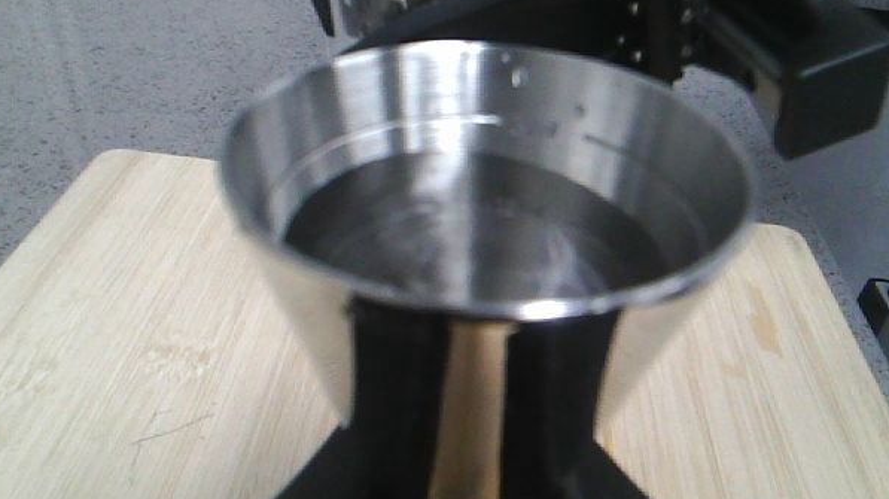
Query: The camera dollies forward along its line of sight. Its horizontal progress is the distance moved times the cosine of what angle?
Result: 40 degrees
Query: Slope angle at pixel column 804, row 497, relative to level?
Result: 0 degrees
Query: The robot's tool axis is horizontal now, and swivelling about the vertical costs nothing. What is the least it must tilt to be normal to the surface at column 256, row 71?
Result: 90 degrees
